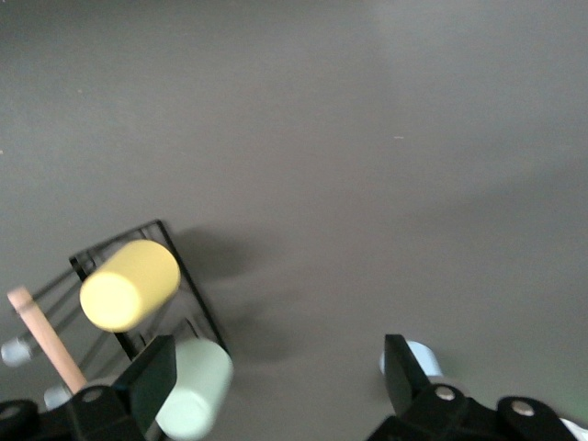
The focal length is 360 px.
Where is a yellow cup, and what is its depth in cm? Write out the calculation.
Position in the image: (129, 285)
Edge pixels: (90, 321), (170, 253)
Size in the image = √((170 - 90)² + (321 - 253)²) = 105 px
True size ≈ 10.3 cm
Distance from the camera = focal length × true size / size in the image = 360 × 10.3 / 105 = 35.3 cm
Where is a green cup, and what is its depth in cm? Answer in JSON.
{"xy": [197, 390], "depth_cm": 36.3}
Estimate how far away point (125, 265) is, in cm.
34.4
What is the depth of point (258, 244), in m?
0.479
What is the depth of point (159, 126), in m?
0.433
